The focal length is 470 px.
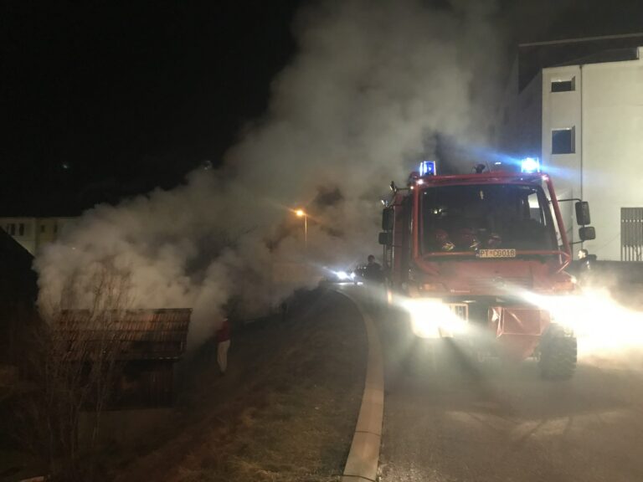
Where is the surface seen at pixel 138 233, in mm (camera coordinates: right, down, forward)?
(-5142, -224, 13195)

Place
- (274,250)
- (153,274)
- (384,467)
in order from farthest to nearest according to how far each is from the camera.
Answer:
(274,250) → (153,274) → (384,467)

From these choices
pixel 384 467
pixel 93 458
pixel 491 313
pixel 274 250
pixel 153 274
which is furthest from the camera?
pixel 274 250

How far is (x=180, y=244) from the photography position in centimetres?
1370

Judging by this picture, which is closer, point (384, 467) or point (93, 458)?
point (384, 467)

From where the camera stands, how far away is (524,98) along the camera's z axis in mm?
20141

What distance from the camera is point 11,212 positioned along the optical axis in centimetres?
4353

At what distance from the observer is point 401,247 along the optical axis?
722 centimetres

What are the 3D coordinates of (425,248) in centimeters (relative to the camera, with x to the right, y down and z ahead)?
(133, 10, 599)

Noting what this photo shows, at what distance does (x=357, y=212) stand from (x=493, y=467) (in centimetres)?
1363

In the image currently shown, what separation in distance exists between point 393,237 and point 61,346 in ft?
22.5

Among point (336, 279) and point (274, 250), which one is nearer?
point (274, 250)

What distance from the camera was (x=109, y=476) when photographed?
5820 millimetres

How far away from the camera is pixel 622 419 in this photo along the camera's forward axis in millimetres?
4336

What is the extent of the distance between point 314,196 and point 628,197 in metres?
11.8

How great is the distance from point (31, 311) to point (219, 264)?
7.06m

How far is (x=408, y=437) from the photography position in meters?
3.99

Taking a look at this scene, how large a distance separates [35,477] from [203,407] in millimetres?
3080

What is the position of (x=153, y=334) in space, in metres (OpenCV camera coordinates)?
(-4.29, 2.39, 12.01)

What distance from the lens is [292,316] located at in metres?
18.7

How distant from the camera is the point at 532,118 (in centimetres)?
1938

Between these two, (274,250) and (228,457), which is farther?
(274,250)

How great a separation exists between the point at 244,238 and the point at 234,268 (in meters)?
1.29
